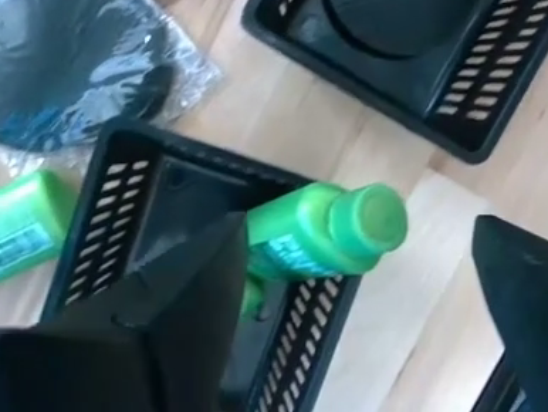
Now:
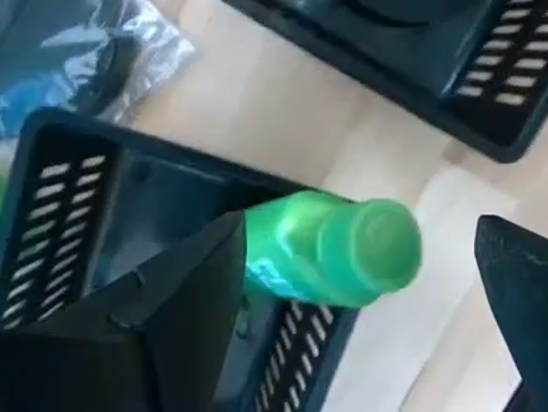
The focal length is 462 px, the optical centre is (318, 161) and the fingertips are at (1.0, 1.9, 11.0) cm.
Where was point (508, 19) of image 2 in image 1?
[477, 52]
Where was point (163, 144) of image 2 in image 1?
[205, 147]
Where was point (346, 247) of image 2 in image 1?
[352, 220]
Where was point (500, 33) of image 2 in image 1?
[470, 63]
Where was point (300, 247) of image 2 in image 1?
[315, 223]
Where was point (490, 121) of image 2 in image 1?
[462, 132]
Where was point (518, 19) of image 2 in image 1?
[484, 52]
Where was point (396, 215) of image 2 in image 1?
[389, 195]
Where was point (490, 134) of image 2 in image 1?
[462, 142]
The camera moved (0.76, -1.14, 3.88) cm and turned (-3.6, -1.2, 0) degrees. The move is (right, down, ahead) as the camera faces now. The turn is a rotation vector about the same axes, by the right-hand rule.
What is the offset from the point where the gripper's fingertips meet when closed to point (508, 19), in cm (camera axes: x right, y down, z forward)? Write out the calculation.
Match in image 1: (477, 52)
Lens distortion: small
With the camera's turn undone = (477, 52) rotated by (3.6, 1.2, 0) degrees = (491, 20)
Disparity in x = 491 - 508 = -17 px
Pixels from centre = 491 - 318 = 173 px
Depth = (focal length * move right - pixels from centre * move ahead) / disparity = (462 * 0.76 - 173 * 3.88) / (-17) = (351.12 - 671.24) / (-17) = -320.12 / (-17) = 18.8 cm
Right of the camera = (x - centre x) * depth / focal length = (508 - 318) * 18.8 / 462 = 7.7 cm
Down from the camera = (y - centre y) * depth / focal length = (19 - 161) * 18.8 / 462 = -5.8 cm
Offset = (right, down, depth) - fingertips = (7.7, -5.8, 18.8) - (1.0, 1.9, 11.0) = (6.7, -7.7, 7.8) cm
Would the fingertips close on that exact spot? no
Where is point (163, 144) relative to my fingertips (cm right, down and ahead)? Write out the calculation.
Match in image 1: (205, 147)
Lens distortion: small
With the camera's turn undone = (205, 147) rotated by (3.6, 1.2, 0) degrees = (215, 118)
Disparity in x = 215 - 163 = 52 px
Pixels from centre = 215 - 318 = -103 px
Depth = (focal length * move right - pixels from centre * move ahead) / disparity = (462 * 0.76 - (-103) * 3.88) / 52 = (351.12 - (-399.64)) / 52 = 750.76 / 52 = 14.4 cm
Right of the camera = (x - centre x) * depth / focal length = (163 - 318) * 14.4 / 462 = -4.8 cm
Down from the camera = (y - centre y) * depth / focal length = (144 - 161) * 14.4 / 462 = -0.5 cm
Offset = (right, down, depth) - fingertips = (-4.8, -0.5, 14.4) - (1.0, 1.9, 11.0) = (-5.8, -2.4, 3.4) cm
Would the fingertips close on that exact spot? no
